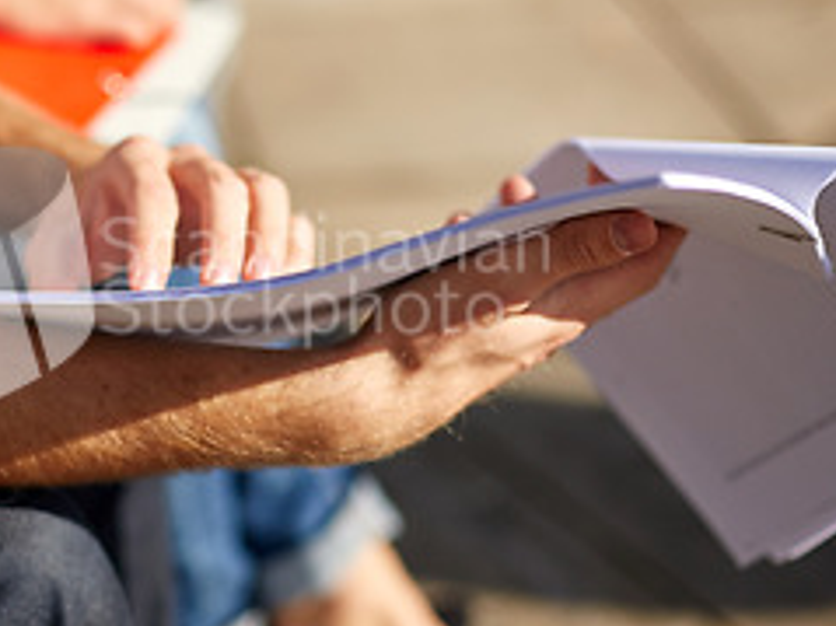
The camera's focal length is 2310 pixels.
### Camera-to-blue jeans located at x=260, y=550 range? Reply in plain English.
Estimated at 4.3ft.

